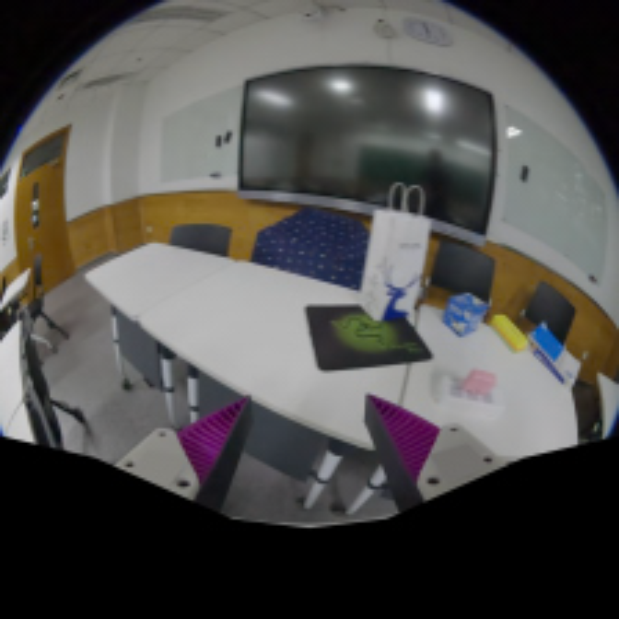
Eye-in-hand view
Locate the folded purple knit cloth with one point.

I don't see any folded purple knit cloth in this image.

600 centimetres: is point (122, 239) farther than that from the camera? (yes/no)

no

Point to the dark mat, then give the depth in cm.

(366, 338), 59.4 centimetres

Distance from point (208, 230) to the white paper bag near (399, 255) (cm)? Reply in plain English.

They're about 94.5 centimetres apart.

